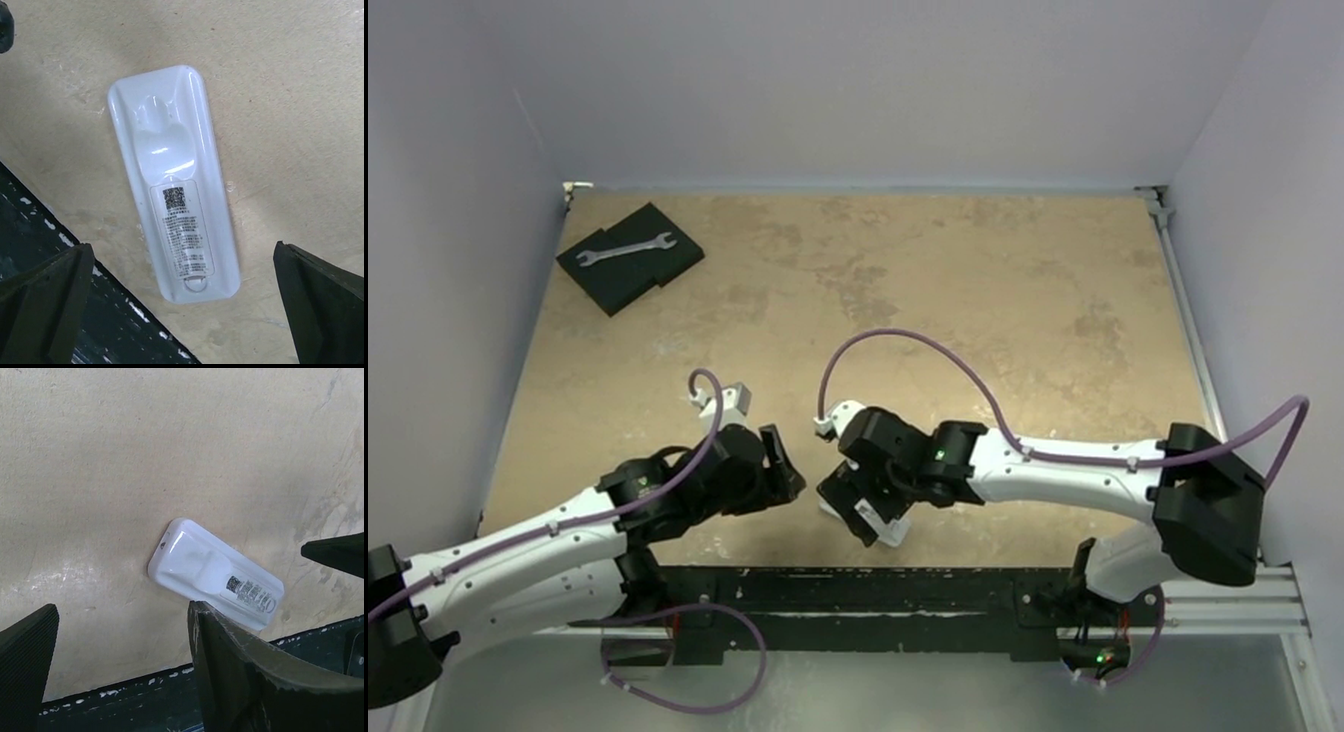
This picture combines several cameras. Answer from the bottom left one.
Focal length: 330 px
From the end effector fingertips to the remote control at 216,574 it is 10.3 cm.
